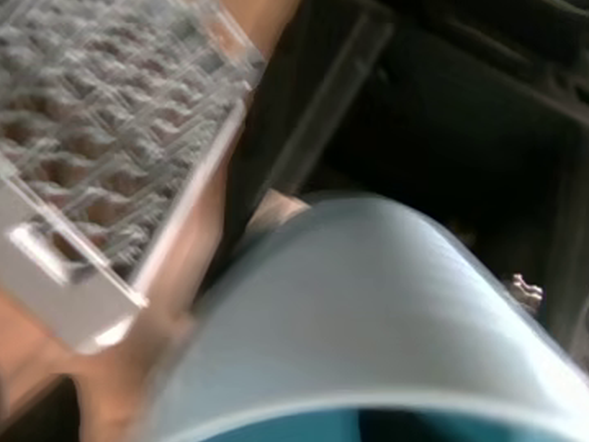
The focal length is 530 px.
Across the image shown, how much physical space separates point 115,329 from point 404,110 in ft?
1.19

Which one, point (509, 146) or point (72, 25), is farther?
point (72, 25)

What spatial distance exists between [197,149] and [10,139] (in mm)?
251

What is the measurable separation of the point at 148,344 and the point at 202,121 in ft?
1.03

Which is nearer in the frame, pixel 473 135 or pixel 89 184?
pixel 473 135

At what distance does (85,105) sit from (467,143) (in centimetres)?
49.5

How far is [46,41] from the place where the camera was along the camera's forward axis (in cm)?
53.6

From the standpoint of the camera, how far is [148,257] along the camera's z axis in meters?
0.53

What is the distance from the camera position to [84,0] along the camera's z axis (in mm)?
610

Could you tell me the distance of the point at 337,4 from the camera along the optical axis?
12.9cm

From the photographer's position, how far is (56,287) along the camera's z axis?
399 mm

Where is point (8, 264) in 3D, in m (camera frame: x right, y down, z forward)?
(-0.224, 0.034, 0.392)

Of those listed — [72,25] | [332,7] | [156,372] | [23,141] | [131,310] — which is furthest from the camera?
[72,25]

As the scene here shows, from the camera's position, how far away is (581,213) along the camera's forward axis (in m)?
0.13

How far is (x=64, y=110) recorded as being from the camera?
525mm

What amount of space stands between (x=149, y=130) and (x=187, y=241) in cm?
14.1

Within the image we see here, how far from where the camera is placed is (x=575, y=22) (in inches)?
5.39

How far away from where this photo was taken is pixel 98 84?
57.6 centimetres

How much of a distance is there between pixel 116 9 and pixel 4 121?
266mm

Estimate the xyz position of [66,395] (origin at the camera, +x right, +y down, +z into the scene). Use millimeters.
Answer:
(-37, 28, 81)

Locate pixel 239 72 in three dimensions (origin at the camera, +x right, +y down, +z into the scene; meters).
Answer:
(-0.086, -0.226, 0.807)

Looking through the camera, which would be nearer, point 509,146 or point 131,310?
point 509,146

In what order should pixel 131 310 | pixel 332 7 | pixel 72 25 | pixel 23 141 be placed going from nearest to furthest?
pixel 332 7, pixel 131 310, pixel 23 141, pixel 72 25
